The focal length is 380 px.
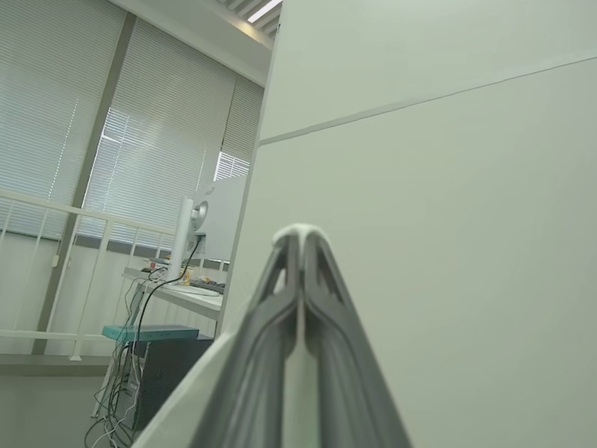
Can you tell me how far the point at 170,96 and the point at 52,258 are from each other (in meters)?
1.279

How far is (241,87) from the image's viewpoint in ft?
9.522

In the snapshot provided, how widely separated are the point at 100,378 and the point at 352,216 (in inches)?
75.81

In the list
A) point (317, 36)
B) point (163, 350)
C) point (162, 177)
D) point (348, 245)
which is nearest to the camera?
point (348, 245)

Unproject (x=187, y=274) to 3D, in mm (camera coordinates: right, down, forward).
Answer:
(-448, 205, 1514)

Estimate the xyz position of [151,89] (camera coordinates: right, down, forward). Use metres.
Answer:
(-0.978, -0.899, 2.499)

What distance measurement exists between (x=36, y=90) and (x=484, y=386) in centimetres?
253.9

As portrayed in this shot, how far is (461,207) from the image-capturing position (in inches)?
25.74

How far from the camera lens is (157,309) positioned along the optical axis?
2060 millimetres

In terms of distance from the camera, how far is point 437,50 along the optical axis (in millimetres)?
783

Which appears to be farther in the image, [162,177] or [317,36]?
[162,177]

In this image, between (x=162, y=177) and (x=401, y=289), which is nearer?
(x=401, y=289)

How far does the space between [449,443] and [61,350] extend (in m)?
2.245

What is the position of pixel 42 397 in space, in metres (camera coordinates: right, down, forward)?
(-1.201, 0.813, 1.727)

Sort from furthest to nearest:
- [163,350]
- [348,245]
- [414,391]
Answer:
[163,350] → [348,245] → [414,391]

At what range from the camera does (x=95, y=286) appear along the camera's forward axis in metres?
2.224

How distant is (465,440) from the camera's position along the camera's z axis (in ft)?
1.776

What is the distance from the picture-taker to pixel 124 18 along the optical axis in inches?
94.55

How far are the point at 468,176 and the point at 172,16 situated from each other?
2.374 m

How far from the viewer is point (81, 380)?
1.973 metres

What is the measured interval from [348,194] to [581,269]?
46.3 cm

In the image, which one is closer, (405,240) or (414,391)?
(414,391)

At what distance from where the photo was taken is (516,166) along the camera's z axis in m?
0.609
